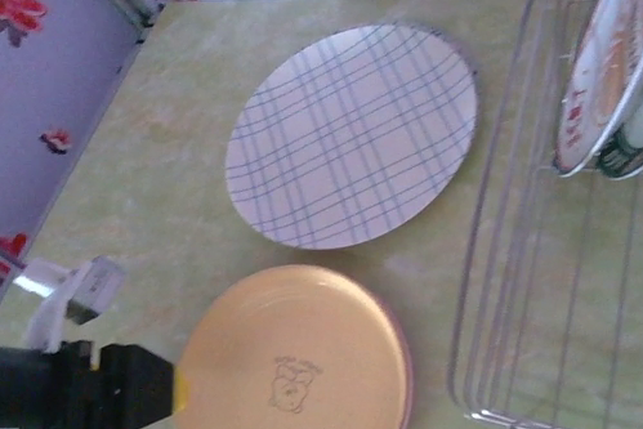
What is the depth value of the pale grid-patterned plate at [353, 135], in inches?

I'd say 19.0 inches.

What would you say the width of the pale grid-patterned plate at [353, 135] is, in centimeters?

I'd estimate 25.3 centimeters.

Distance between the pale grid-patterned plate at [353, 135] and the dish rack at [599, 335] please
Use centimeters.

I'd say 27.8 centimeters.

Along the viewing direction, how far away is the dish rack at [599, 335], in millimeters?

Looks like 356 millimeters.

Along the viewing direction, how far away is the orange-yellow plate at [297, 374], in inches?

Roughly 16.9 inches.

